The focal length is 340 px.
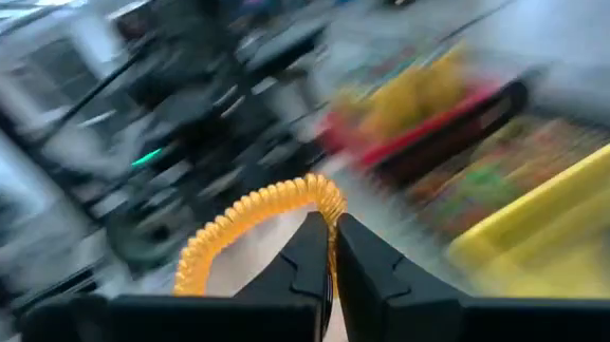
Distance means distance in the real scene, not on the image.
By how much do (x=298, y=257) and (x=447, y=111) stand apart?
0.976 feet

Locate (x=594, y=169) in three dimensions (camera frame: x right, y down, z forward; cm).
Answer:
(17.2, -0.1, 20.5)

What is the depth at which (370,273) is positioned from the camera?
0.068m

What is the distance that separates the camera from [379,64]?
332 mm

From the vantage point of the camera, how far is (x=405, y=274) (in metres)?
0.066

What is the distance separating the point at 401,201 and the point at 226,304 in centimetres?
30.3

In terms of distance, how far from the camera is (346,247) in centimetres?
8.4

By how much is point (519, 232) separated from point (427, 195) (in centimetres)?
9.5

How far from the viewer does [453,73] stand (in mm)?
309

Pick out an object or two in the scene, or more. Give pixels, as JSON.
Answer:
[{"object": "yellow coiled band", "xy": [258, 204]}]

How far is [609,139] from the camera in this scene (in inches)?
9.43

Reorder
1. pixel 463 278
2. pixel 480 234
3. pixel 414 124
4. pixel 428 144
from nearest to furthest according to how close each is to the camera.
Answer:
pixel 480 234
pixel 463 278
pixel 428 144
pixel 414 124

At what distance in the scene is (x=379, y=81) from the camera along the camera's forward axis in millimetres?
308

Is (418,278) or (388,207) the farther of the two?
(388,207)

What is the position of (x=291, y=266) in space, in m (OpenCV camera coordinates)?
(-0.003, 0.019, 0.069)

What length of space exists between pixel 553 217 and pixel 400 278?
0.637ft

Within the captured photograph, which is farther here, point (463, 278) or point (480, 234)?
point (463, 278)

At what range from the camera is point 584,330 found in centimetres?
3.5
